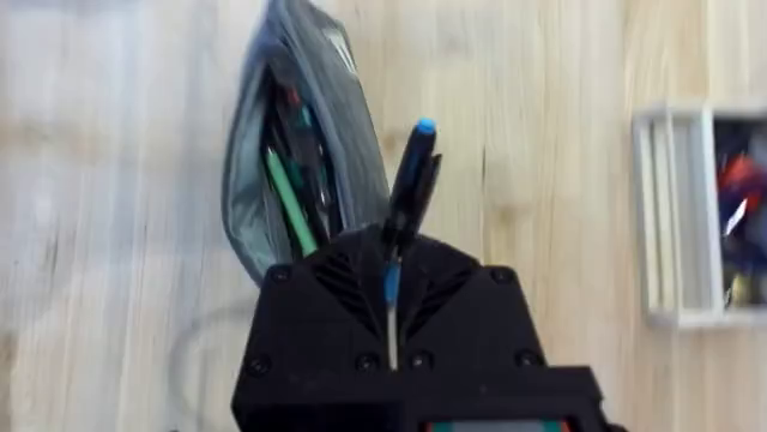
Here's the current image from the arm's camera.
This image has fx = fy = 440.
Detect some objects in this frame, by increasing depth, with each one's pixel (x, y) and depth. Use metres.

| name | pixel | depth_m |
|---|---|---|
| gray pencil case | [297, 46] | 0.272 |
| green pen | [278, 174] | 0.322 |
| white box | [675, 171] | 0.387 |

